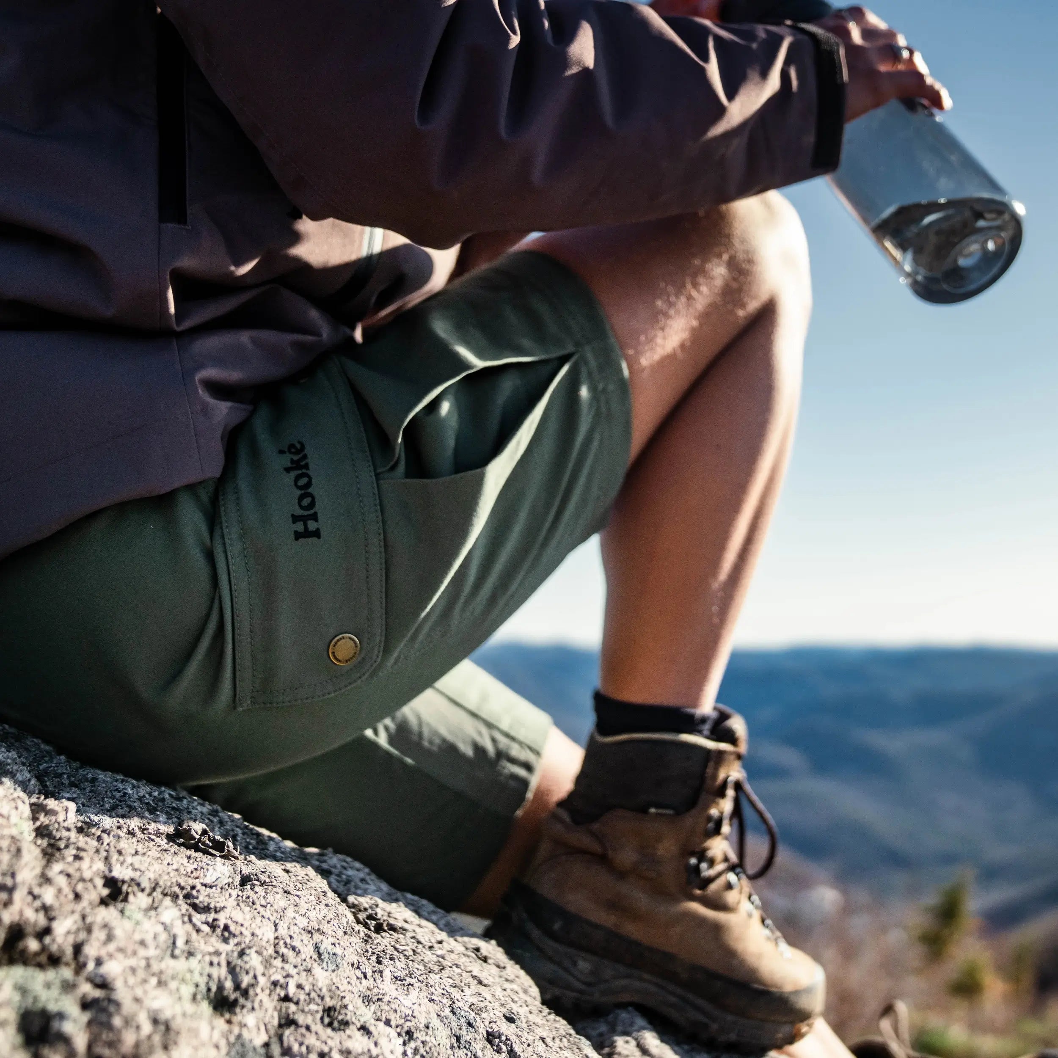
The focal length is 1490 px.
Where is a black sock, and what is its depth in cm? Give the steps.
Position in the image: (648, 718)
Edge pixels: (596, 714), (712, 722)
Size in the image = √((712 − 596)² + (722 − 714)²) = 116 px
True size ≈ 8.8 cm
Distance from the camera = focal length × true size / size in the image = 1490 × 8.8 / 116 = 113.0 cm
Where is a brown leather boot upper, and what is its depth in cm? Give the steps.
Position in the image: (672, 862)
Edge pixels: (587, 752), (801, 1019)
Size in the image = √((801 − 587)² + (1019 − 752)²) = 342 px
True size ≈ 25.7 cm
Distance from the camera = focal length × true size / size in the image = 1490 × 25.7 / 342 = 112.0 cm
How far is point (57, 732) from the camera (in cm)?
96.5
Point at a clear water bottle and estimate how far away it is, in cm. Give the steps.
Position in the image: (928, 203)
Edge pixels: (860, 119), (991, 284)
Size in the image = √((991 − 860)² + (284 − 119)²) = 211 px
True size ≈ 16.8 cm
Distance from the camera = focal length × true size / size in the image = 1490 × 16.8 / 211 = 118.6 cm
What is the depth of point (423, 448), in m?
0.975
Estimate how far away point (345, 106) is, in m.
0.938
